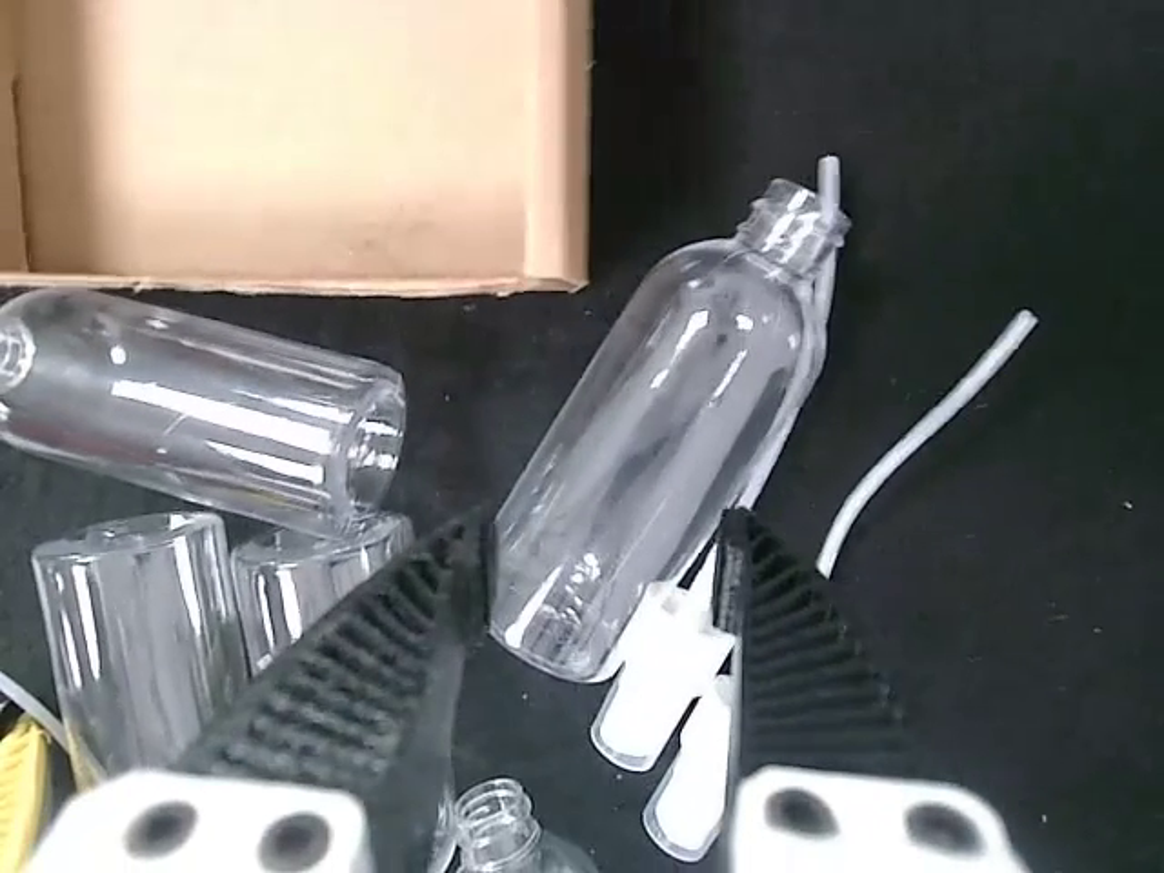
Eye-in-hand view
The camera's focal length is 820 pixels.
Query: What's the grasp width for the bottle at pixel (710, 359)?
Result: 4.1cm
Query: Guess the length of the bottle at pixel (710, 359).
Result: 11.1cm
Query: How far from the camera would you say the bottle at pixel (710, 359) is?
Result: 16.2cm
